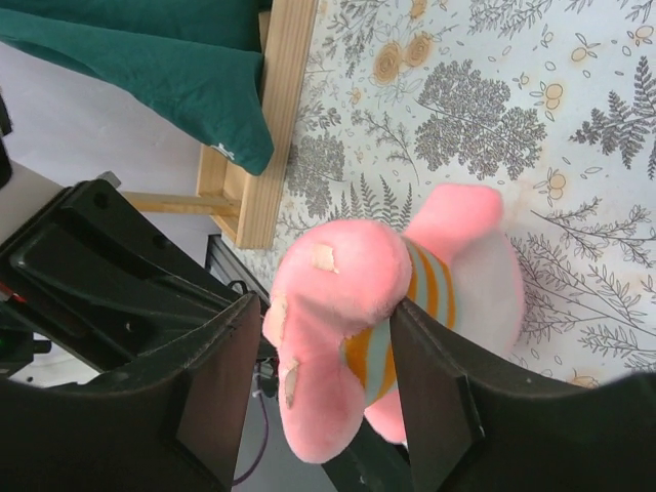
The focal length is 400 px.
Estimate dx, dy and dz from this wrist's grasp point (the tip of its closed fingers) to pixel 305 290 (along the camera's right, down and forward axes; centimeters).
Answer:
(-0.7, -0.4, 0.1)

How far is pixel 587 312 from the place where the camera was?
0.25 metres

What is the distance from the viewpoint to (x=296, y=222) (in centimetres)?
54.5

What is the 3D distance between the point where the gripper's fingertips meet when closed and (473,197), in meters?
0.10

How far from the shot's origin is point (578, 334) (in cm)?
25.4

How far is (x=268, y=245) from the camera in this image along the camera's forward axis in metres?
0.60

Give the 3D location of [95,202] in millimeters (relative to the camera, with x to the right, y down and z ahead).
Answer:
(-111, -23, 191)

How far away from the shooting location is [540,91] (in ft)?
0.89

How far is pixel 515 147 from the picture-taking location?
288 mm

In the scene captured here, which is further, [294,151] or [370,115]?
[294,151]

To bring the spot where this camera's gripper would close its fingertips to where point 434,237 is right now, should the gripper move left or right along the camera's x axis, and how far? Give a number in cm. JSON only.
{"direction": "right", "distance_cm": 5.3}

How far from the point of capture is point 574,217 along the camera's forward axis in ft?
0.84

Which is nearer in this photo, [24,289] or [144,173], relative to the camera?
[24,289]

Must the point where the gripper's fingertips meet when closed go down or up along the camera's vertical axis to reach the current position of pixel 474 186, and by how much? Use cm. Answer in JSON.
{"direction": "up", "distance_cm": 5.2}

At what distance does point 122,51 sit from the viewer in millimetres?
358

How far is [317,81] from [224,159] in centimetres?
30.0

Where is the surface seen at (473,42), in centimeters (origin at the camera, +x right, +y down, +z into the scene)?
(11.4, -16.4, 31.4)

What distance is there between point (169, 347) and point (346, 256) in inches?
2.72

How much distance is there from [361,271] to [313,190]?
380 millimetres

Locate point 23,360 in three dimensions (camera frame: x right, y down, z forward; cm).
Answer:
(-20.6, 7.4, 26.9)

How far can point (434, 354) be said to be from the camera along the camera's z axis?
8.9 cm

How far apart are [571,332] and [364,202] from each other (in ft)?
0.76

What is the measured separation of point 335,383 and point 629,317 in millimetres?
192

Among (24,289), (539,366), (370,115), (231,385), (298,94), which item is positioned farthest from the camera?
(298,94)

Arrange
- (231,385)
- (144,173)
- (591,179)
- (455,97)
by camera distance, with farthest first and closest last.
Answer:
1. (144,173)
2. (455,97)
3. (591,179)
4. (231,385)

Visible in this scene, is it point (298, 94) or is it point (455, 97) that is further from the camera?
point (298, 94)

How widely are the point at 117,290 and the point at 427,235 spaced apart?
146 millimetres
